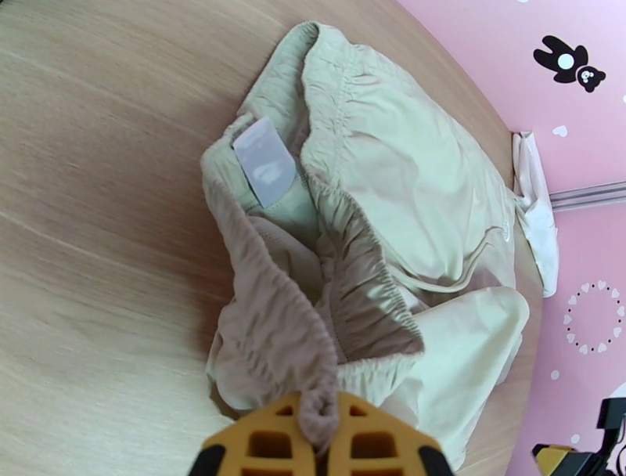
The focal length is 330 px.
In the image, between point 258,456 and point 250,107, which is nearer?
point 258,456

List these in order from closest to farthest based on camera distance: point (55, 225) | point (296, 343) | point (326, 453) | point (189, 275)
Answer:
point (326, 453) → point (296, 343) → point (55, 225) → point (189, 275)

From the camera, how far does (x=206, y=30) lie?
188 millimetres

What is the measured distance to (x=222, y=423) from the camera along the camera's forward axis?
0.17m

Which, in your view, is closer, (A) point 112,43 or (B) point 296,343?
(B) point 296,343

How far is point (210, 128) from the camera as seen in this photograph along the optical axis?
0.19 metres

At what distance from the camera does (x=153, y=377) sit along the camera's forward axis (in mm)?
154

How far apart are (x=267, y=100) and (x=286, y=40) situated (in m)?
0.07

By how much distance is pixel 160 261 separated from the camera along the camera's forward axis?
0.17m

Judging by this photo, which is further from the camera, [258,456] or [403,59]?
[403,59]

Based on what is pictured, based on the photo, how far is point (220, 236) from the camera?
18.8 centimetres

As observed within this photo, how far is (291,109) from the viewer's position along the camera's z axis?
0.711 ft

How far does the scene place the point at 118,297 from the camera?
0.488 ft

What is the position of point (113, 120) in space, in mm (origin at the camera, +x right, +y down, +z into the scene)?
(-118, -72, 151)

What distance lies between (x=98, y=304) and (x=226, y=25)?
0.685ft

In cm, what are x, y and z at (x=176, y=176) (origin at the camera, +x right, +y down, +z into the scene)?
(-8.1, -3.9, 17.4)

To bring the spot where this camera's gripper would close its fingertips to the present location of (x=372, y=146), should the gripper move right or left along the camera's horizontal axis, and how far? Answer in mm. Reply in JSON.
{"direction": "right", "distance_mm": 41}

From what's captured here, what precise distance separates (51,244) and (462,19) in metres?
0.52

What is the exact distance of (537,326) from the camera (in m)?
0.54

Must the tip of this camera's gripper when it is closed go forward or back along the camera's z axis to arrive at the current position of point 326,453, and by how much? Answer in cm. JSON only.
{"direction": "back", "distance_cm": 2.9}

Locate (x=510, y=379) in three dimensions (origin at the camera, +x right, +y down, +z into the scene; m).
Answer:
(0.321, 0.224, 0.439)

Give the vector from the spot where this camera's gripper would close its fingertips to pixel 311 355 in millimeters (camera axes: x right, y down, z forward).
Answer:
(-4, -17, 0)

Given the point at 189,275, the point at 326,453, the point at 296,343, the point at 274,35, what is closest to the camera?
the point at 326,453

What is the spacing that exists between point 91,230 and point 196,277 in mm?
67

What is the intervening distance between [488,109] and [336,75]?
380mm

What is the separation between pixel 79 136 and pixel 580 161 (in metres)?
0.81

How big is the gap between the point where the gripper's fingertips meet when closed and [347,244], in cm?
9.9
